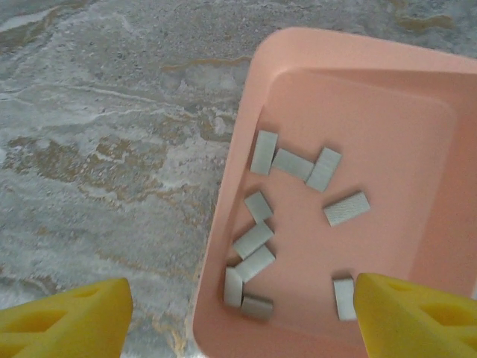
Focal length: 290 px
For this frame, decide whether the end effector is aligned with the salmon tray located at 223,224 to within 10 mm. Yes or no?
No

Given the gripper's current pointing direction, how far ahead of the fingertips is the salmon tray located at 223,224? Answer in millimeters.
74 mm

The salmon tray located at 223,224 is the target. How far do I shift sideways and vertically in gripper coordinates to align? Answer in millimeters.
10 mm to the left / 24 mm down

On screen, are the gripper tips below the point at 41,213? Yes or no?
Yes

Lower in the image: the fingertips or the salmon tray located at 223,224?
The fingertips

